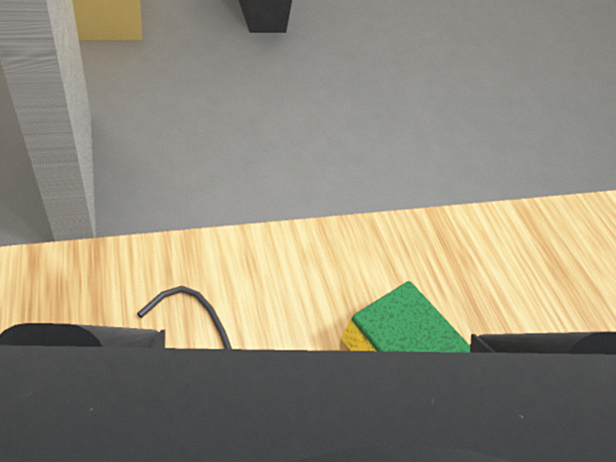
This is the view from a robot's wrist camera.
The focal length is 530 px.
Estimate the distance from the camera to point (152, 19). Roughly 1.91 m.
quick q: point (440, 19) farther from cam than point (102, 20)? (Y/N) Y.
Using depth, how far is point (0, 222) from point (311, 175)? Roughly 0.85 m.
Estimate the camera's range to point (64, 126). Roughly 0.96 m.
Which is at less depth: point (311, 175) or point (0, 222)? Point (0, 222).
Find the depth of point (249, 20). Roughly 1.95 m.
How far apart, point to point, are point (152, 19) and point (64, 126)? Roughly 1.12 m.
How distant is point (249, 20) from point (440, 19)? Roughly 0.87 m.
